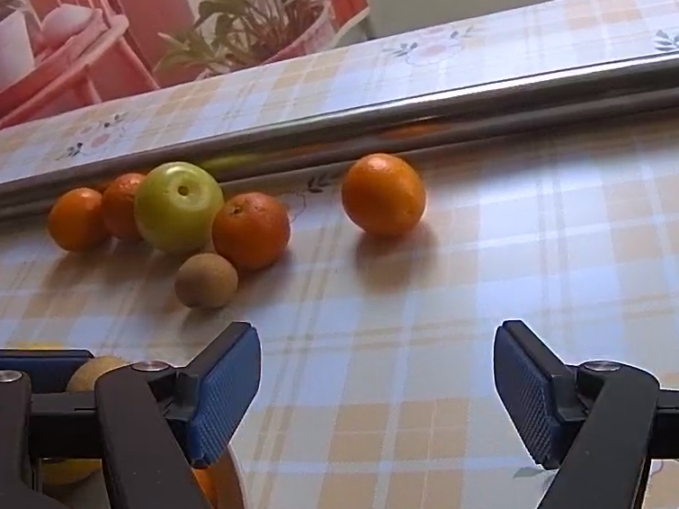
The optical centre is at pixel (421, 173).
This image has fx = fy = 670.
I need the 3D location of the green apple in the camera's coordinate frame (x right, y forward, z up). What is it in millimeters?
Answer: -98, 324, -11
